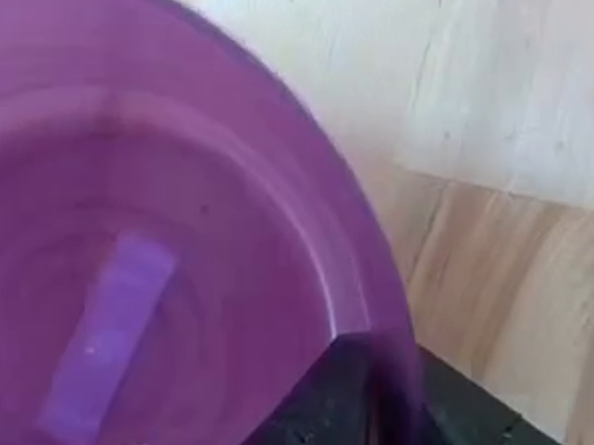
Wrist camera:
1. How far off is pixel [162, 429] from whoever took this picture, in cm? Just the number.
12.8
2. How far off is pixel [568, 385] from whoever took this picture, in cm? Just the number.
12.9
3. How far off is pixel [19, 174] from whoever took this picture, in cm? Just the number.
12.5
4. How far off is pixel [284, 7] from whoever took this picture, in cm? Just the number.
13.2
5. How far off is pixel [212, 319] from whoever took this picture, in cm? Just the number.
12.6
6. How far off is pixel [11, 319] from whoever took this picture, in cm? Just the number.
12.8
